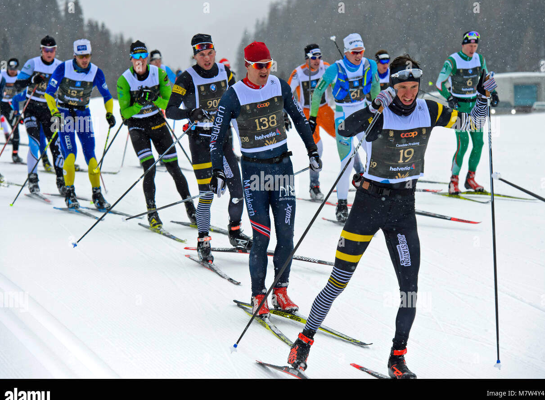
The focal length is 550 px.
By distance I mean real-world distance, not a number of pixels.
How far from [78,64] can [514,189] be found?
6.95m

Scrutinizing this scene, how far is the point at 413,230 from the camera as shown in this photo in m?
3.42

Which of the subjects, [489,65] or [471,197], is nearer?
[471,197]

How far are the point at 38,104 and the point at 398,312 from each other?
7.80 metres

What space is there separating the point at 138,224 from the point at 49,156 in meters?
7.54

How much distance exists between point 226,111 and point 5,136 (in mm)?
14359

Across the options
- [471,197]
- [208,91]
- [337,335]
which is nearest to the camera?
[337,335]

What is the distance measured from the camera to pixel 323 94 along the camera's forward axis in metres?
7.94

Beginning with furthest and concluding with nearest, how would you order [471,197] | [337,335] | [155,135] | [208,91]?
[471,197] > [155,135] > [208,91] > [337,335]

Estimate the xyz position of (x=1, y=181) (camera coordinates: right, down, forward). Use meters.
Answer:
(-5.08, -0.34, 10.28)

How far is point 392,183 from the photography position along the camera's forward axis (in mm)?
3416

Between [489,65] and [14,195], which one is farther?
[489,65]

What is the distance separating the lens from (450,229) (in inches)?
265

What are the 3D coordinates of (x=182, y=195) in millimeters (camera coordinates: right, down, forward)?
(-1173, -56, 7169)

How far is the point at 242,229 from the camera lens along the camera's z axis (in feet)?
22.1

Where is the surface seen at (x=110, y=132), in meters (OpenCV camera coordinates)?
(-5.28, -2.21, 17.91)

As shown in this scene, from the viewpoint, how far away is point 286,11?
6651 centimetres

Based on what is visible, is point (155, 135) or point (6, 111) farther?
point (6, 111)

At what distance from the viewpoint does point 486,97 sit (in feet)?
13.0

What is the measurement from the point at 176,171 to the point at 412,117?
13.7 feet

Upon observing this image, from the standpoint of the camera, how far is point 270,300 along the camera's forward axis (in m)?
4.66

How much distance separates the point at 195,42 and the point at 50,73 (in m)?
4.47

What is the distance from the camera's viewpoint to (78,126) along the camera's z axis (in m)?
7.79
